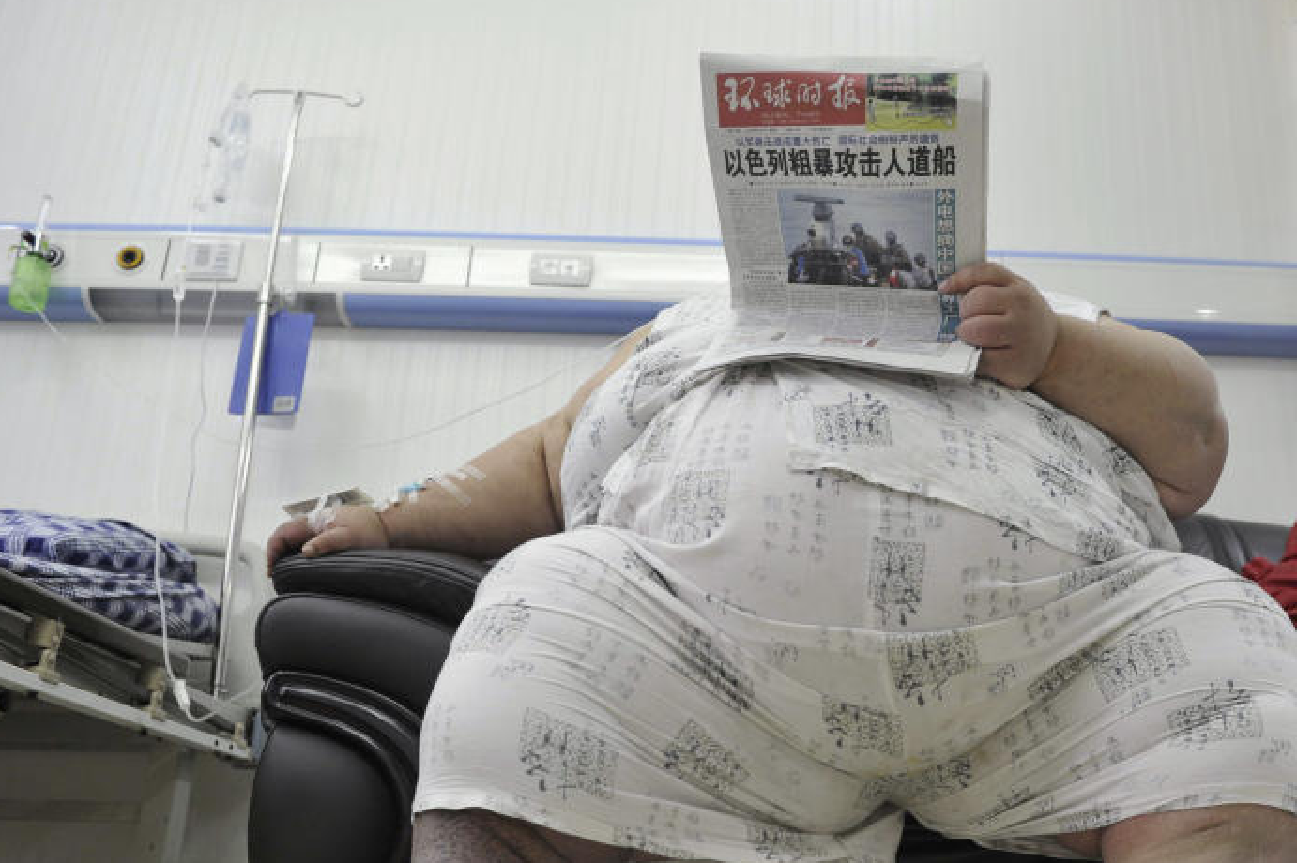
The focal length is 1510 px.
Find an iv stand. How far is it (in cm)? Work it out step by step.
Location: (256, 381)
Edge pixels: (216, 696), (301, 89)
Apparent size = √((301 − 216)² + (696 − 89)²) = 613 px
Actual size ≈ 113.8 cm
Depth = focal length × actual size ÷ apparent size = 1510 × 113.8 ÷ 613 = 280.3 cm
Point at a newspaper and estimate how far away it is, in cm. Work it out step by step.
Location: (845, 207)
Edge pixels: (830, 60), (864, 364)
Apparent size = √((864 − 830)² + (364 − 60)²) = 306 px
Actual size ≈ 31.7 cm
Depth = focal length × actual size ÷ apparent size = 1510 × 31.7 ÷ 306 = 156.4 cm
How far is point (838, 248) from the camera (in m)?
1.59
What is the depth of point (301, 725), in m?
1.76
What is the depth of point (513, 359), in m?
3.01
